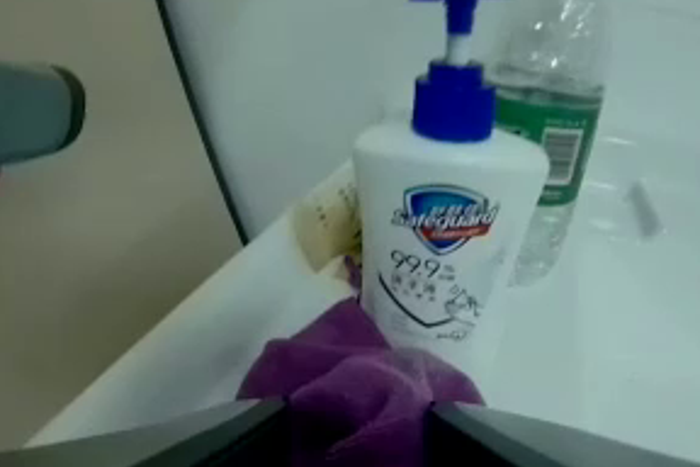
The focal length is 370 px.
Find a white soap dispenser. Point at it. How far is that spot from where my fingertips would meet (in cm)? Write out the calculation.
Where the fingertips would meet: pixel (343, 403), depth ≈ 10.7 cm
White soap dispenser: pixel (448, 186), depth ≈ 13.2 cm
Ahead = object depth - fingertip depth = 13.2 - 10.7 = 2.5 cm
Right of the fingertips ≈ 3.7 cm
Down from the fingertips ≈ -6.9 cm
Total distance = sqrt(ahead^2 + right^2 + down^2) = sqrt(2.5^2 + 3.7^2 + (-6.9)^2) = 8.2 cm
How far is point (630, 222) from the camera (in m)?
0.285
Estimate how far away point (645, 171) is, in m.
0.324
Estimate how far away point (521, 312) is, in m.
0.218
